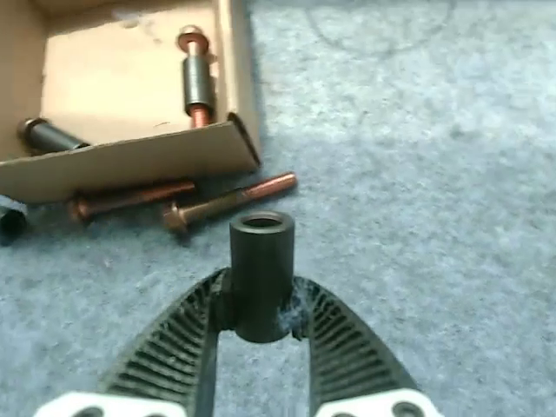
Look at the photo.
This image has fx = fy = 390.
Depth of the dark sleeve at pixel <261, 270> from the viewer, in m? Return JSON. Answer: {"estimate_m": 0.105}
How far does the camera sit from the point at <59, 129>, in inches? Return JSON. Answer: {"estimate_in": 9.3}
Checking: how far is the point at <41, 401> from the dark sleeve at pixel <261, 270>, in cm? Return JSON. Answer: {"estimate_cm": 17.1}
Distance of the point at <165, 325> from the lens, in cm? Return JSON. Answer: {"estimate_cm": 9.6}
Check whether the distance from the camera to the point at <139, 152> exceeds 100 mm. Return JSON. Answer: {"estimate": true}
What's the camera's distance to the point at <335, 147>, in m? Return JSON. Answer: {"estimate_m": 0.221}
